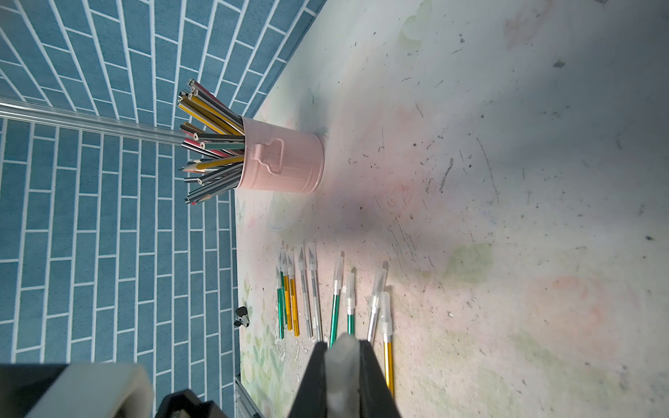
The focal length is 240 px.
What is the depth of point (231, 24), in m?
0.410
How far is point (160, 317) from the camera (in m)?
0.654
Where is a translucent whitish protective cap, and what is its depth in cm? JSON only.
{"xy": [384, 314], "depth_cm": 25.2}
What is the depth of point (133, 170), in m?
0.660
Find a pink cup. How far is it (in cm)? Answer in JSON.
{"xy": [284, 157], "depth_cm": 31.5}
